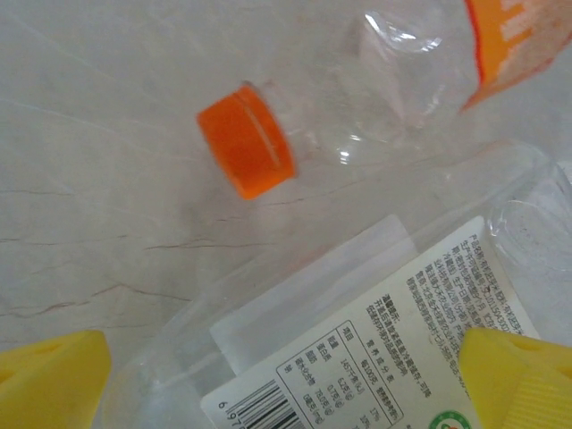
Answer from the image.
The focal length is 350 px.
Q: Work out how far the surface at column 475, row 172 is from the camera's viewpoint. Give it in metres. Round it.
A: about 0.15 metres
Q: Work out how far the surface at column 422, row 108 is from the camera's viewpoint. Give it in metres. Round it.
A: about 0.10 metres
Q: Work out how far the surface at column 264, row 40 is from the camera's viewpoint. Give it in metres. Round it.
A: about 0.14 metres
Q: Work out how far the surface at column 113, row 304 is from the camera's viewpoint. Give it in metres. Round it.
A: about 0.13 metres
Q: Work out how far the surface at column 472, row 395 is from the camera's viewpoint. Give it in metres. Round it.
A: about 0.09 metres
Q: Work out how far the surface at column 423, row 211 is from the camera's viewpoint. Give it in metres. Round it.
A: about 0.15 metres
